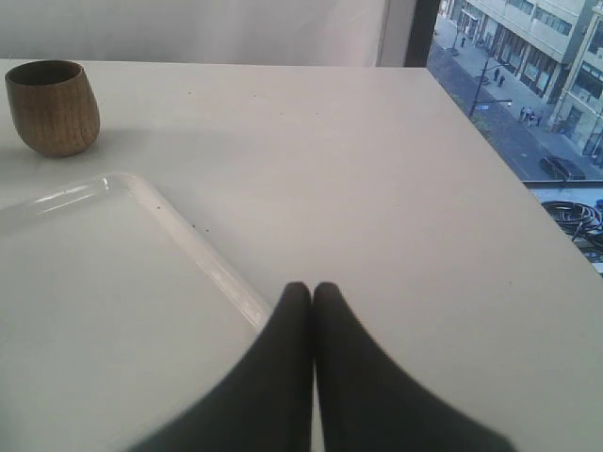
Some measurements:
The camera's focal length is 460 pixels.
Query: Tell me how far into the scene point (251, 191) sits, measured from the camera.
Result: 42.5 cm
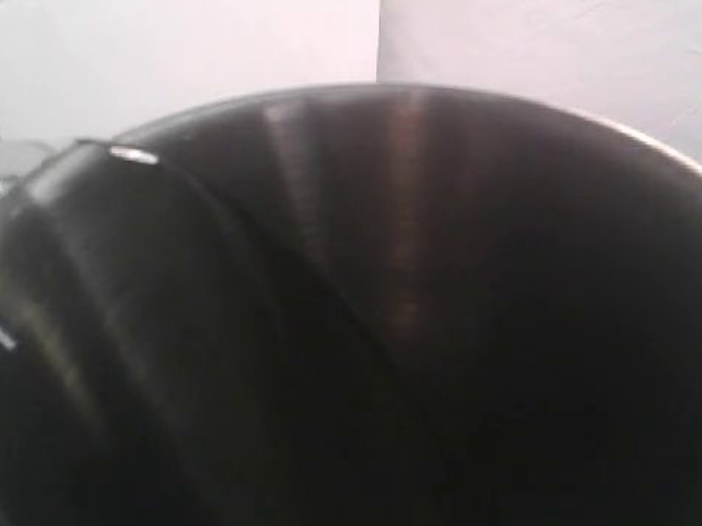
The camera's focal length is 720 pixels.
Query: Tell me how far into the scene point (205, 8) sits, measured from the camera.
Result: 53.8 cm
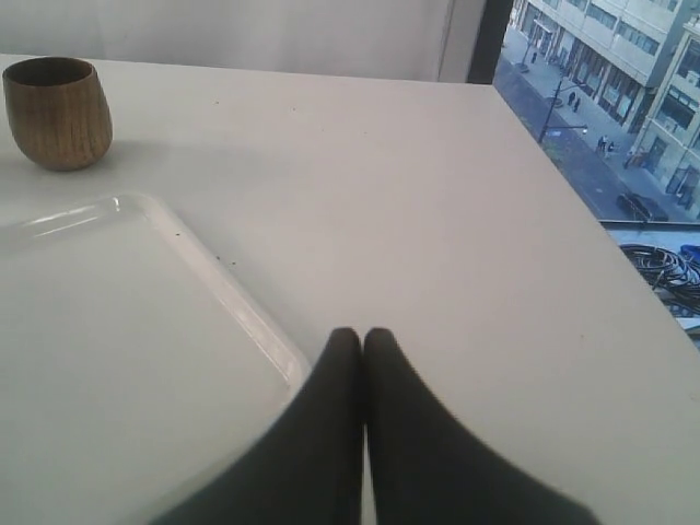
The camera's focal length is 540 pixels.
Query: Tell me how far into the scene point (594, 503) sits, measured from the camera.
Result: 23.5 cm
